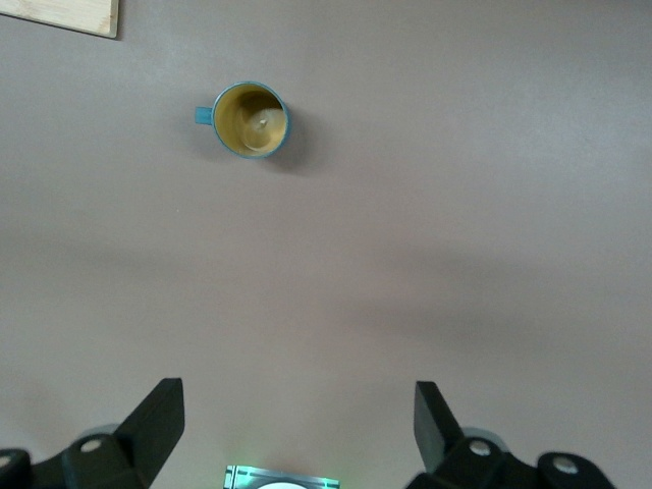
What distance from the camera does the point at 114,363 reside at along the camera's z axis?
610 millimetres

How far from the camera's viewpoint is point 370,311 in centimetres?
59.1

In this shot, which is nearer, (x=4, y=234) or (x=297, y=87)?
(x=297, y=87)

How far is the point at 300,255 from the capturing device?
0.568 metres

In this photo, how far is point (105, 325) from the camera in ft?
1.946

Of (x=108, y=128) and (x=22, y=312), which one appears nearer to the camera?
(x=108, y=128)

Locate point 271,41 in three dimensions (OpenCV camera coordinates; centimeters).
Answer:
(-7.2, -25.8, 49.4)

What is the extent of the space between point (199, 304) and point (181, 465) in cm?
30.0

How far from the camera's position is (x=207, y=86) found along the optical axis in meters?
0.507

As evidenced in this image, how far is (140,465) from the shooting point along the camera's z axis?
0.382 feet

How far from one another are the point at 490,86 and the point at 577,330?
393 mm

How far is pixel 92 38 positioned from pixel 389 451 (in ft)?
2.451

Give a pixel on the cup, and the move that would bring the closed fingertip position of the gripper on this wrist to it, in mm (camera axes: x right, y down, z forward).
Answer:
(249,121), offset (-94, -224, 355)

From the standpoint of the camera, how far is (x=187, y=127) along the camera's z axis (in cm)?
52.1

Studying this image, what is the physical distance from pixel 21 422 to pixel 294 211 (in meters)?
0.568

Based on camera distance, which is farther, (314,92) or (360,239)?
(360,239)

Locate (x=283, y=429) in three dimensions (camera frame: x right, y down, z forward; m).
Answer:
(-0.074, 0.301, 0.645)

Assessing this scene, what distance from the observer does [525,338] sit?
60.7 centimetres
